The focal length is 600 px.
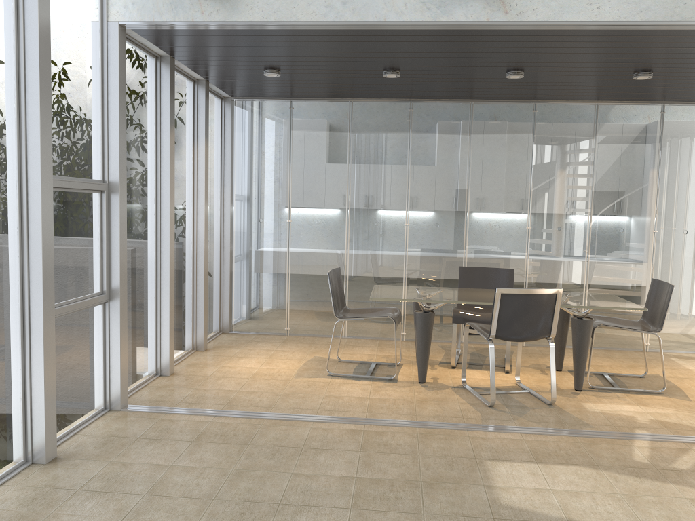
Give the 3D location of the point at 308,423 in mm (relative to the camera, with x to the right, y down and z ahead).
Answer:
(-268, 1121, 4135)

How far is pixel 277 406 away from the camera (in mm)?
4489

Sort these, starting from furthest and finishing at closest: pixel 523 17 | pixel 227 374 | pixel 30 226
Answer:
pixel 227 374 → pixel 523 17 → pixel 30 226

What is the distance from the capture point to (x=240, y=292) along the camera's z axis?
23.0ft

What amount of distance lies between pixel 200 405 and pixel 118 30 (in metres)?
2.69

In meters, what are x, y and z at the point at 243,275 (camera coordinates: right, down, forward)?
(-1.21, 0.17, 6.98)

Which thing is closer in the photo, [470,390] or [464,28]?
[464,28]

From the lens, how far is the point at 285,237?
22.5ft

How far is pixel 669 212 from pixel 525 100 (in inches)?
77.4

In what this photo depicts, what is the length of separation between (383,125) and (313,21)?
2.80 m

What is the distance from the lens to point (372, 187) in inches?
266

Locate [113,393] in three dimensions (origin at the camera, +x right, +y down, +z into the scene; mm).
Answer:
(-1665, 950, 4286)

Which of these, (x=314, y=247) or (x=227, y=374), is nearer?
(x=227, y=374)

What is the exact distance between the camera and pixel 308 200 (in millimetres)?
6811

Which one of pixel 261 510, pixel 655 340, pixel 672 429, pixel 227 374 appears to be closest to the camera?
pixel 261 510

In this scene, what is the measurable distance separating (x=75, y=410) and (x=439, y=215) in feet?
13.8

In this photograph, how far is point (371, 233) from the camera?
680 centimetres

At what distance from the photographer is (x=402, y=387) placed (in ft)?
16.5

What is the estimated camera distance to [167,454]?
3.56 metres

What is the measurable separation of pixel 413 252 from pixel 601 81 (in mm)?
2538

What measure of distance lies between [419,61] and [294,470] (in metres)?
3.32

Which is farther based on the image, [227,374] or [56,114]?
[227,374]

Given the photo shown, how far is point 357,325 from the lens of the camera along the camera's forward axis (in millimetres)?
6907
